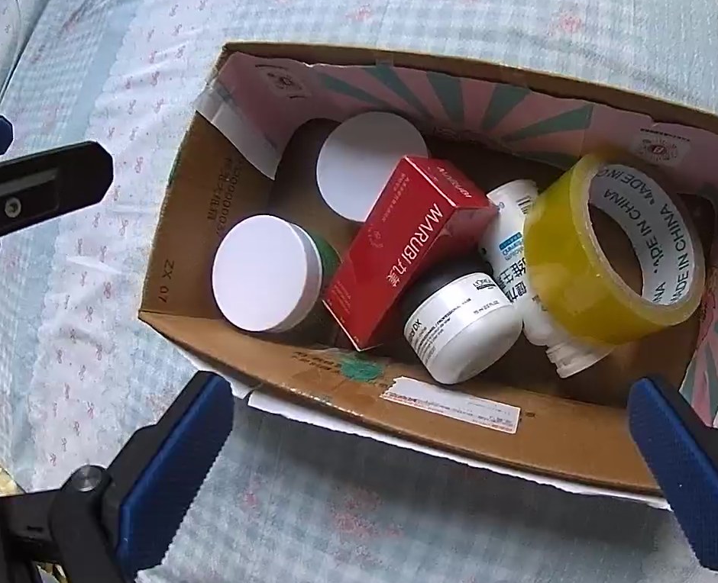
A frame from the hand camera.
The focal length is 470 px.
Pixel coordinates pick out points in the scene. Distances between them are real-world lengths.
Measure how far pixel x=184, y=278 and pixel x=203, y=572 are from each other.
0.247 m

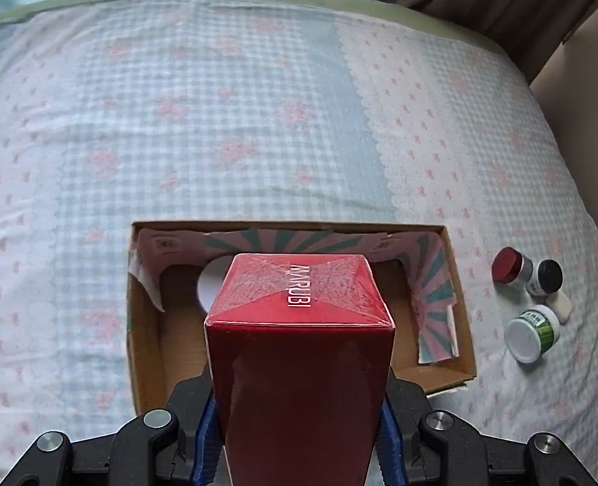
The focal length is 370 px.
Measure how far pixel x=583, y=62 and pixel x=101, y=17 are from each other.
1.086 m

